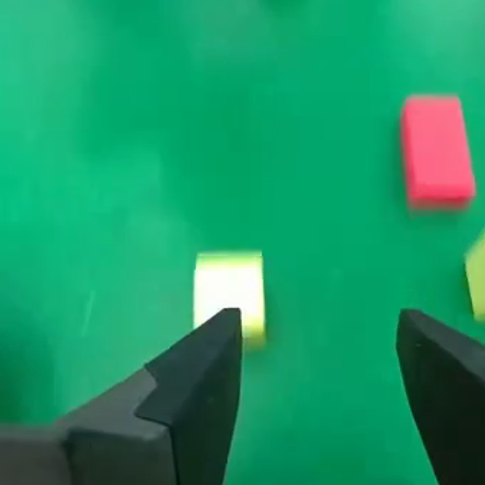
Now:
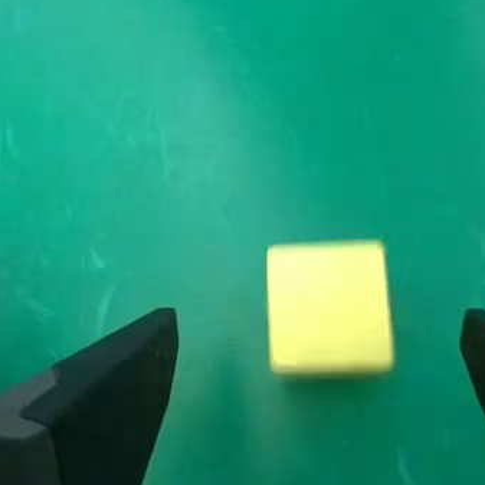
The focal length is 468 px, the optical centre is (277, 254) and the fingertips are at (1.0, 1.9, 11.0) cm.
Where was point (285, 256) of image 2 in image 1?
[204, 263]
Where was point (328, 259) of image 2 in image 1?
[229, 266]
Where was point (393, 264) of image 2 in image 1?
[272, 273]
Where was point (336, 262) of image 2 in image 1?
[233, 268]
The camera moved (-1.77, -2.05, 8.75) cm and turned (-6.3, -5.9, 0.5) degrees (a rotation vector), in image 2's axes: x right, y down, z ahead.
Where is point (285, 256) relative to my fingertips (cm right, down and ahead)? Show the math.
Match in image 1: (204, 263)
Lens distortion: small
Without the rotation = (204, 263) rotated by (6.3, 5.9, -0.5) degrees = (252, 212)
Disparity in y = 212 - 256 = -44 px
Pixels from centre = 212 - 254 = -42 px
Depth = (focal length * move down - pixels from centre * move ahead) / disparity = (468 * (-2.05) - (-42) * 8.75) / (-44) = (-959.4 - (-367.5)) / (-44) = -591.9 / (-44) = 13.5 cm
Right of the camera = (x - centre x) * depth / focal length = (285 - 277) * 13.5 / 468 = 0.2 cm
Down from the camera = (y - centre y) * depth / focal length = (256 - 254) * 13.5 / 468 = 0.1 cm
From the fingertips = (right, down, depth) - fingertips = (0.2, 0.1, 13.5) - (1.0, 1.9, 11.0) = (-0.8, -1.8, 2.5) cm
Between the fingers? no
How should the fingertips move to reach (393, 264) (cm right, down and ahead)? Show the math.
Match in image 1: (272, 273)
Lens distortion: small
Without the rotation = (272, 273) rotated by (6.3, 5.9, -0.5) degrees = (320, 221)
Disparity in x = 320 - 393 = -73 px
Pixels from centre = 320 - 277 = 43 px
Depth = (focal length * move right - pixels from centre * move ahead) / disparity = (468 * (-1.77) - 43 * 8.75) / (-73) = (-828.36 - 376.25) / (-73) = -1204.61 / (-73) = 16.5 cm
Right of the camera = (x - centre x) * depth / focal length = (393 - 277) * 16.5 / 468 = 4.1 cm
Down from the camera = (y - centre y) * depth / focal length = (264 - 254) * 16.5 / 468 = 0.4 cm
From the fingertips = (right, down, depth) - fingertips = (4.1, 0.4, 16.5) - (1.0, 1.9, 11.0) = (3.1, -1.5, 5.5) cm
Between the fingers? no
